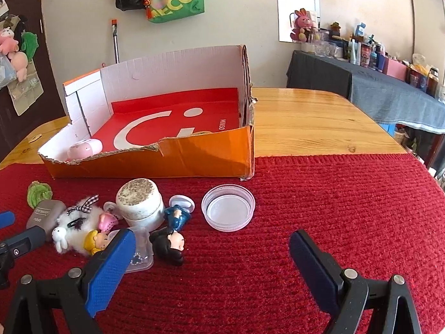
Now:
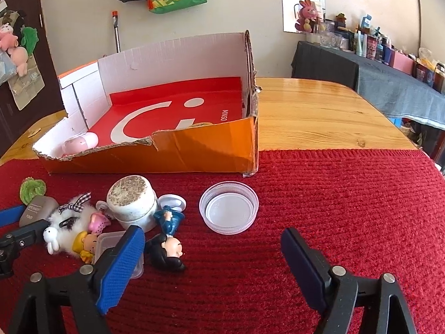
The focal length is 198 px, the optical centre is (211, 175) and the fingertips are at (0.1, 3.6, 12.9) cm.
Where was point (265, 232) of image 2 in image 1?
[261, 229]
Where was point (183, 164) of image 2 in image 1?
[185, 169]
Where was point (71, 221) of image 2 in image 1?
[79, 222]
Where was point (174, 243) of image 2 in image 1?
[177, 237]
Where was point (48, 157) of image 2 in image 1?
[55, 161]
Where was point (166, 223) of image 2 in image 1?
[174, 219]
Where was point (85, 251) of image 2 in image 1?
[97, 248]
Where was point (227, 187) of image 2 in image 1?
[226, 190]
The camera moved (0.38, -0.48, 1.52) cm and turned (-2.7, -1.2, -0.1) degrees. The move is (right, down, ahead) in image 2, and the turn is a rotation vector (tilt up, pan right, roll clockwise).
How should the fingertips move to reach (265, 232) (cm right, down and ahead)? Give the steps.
Same point in image 1: (261, 229)
Lens distortion: small
Corrected for the turn = (261, 229) rotated by (2.7, 1.2, 0.1) degrees = (265, 219)
Shift in y = 219 − 232 = -13 px
Pixels from centre = 219 − 175 = 44 px
Depth = (focal length × move down − pixels from centre × move ahead) / shift = (198 × (-0.48) − 44 × 1.52) / (-13) = (-95.04 − 66.88) / (-13) = -161.92 / (-13) = 12.5 cm
Right of the camera ≈ 3.6 cm
Down from the camera ≈ 3.8 cm
Offset = (right, down, depth) − fingertips = (3.6, 3.8, 12.5) − (0.1, 3.6, 12.9) = (3.5, 0.2, -0.4) cm
Would the fingertips close on that exact spot? maybe
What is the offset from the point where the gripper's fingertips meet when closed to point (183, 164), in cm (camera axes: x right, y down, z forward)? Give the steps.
Same point in image 1: (185, 169)
Lens distortion: small
Corrected for the turn = (185, 169) rotated by (2.7, 1.2, 0.1) degrees = (189, 160)
Shift in x = 189 − 183 = 6 px, too small to triangulate
Estimated depth ≈ 16.6 cm
Right of the camera = (x − centre x) × depth / focal length = (183 − 211) × 16.6 / 198 = -2.3 cm
Down from the camera = (y − centre y) × depth / focal length = (164 − 175) × 16.6 / 198 = -0.9 cm
Offset = (right, down, depth) − fingertips = (-2.3, -0.9, 16.6) − (0.1, 3.6, 12.9) = (-2.4, -4.5, 3.7) cm
Would the fingertips close on that exact spot? no
